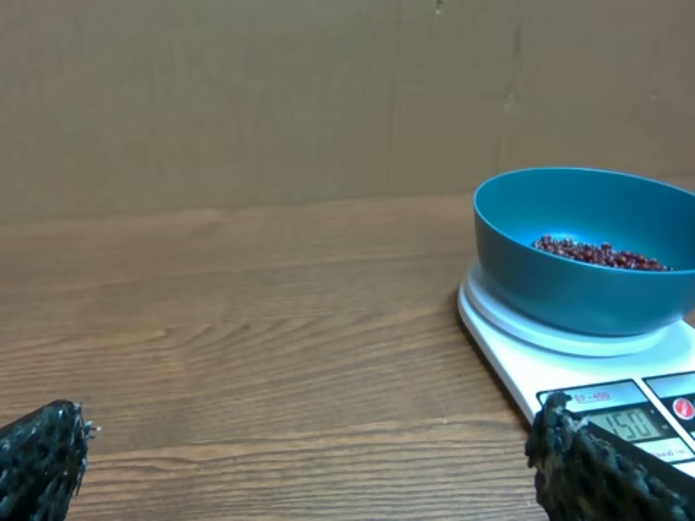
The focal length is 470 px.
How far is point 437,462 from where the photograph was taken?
28.5cm

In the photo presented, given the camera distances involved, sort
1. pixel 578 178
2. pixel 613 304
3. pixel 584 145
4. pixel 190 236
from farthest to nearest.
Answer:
pixel 584 145, pixel 190 236, pixel 578 178, pixel 613 304

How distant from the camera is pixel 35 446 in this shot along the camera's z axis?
7.6 centimetres

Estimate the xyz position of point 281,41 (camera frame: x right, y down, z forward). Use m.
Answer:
(-0.075, -0.247, 0.525)

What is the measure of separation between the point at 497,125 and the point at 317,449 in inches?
19.18

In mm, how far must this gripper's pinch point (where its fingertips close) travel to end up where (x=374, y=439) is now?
220

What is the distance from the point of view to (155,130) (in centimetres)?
54.9

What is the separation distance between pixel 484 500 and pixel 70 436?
241 mm

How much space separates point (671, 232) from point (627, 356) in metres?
0.12

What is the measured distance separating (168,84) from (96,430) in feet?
1.29

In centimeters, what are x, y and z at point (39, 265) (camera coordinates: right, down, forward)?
(-33.0, 0.5, 47.8)

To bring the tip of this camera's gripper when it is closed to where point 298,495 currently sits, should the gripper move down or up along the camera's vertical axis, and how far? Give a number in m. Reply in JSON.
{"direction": "down", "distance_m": 0.099}

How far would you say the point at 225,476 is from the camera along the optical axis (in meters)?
0.27

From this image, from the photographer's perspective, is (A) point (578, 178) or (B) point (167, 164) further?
(B) point (167, 164)

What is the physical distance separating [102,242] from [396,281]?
0.34 metres

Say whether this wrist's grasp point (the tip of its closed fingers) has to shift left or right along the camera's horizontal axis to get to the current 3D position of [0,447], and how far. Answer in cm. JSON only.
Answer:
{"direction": "left", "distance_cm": 4.6}

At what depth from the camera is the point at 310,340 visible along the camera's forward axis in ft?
1.25

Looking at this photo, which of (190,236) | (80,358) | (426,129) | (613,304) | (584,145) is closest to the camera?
(613,304)

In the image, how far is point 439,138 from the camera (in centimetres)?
61.5

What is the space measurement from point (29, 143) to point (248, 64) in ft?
0.92

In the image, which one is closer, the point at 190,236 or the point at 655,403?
the point at 655,403

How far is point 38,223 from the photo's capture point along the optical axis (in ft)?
1.88

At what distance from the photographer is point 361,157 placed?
610 mm

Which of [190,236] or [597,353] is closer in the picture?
[597,353]

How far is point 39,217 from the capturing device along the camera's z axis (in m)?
0.58

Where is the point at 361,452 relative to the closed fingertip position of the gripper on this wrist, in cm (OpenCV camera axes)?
(1.6, 8.4, 19.5)

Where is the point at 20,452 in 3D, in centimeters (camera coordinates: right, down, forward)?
(-5.3, 3.1, 7.2)
